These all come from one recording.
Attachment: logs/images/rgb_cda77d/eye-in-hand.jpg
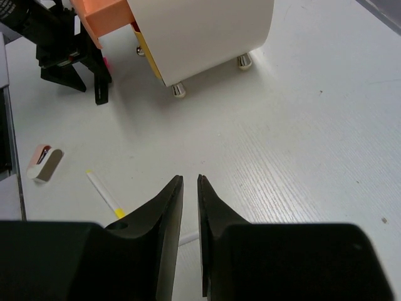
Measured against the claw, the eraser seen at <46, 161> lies left.
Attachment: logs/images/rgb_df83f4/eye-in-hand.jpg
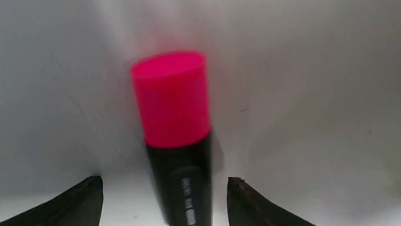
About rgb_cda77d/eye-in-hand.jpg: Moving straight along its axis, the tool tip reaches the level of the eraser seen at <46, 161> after 167 millimetres.
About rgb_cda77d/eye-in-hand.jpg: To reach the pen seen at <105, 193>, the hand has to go left.
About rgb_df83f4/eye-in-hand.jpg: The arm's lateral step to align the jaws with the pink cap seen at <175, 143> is 6 millimetres to the right.
